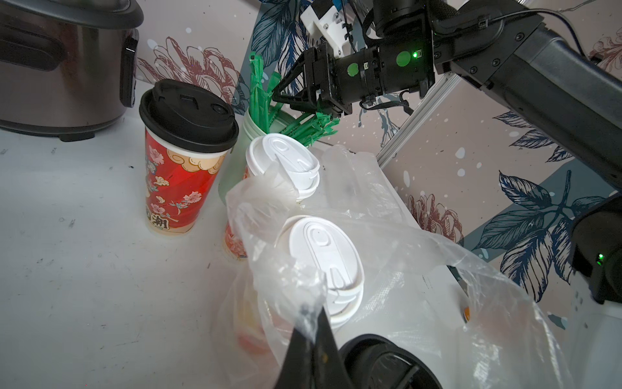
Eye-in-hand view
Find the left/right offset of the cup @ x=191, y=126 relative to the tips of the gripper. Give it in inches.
4.1 inches left.
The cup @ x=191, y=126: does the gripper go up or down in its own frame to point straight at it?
Move the gripper up.
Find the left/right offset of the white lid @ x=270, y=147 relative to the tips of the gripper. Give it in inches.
1.6 inches left.
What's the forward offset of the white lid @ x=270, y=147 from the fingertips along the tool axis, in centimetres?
16.5 centimetres more.
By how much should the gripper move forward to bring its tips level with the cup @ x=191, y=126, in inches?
Something like 5.2 inches.
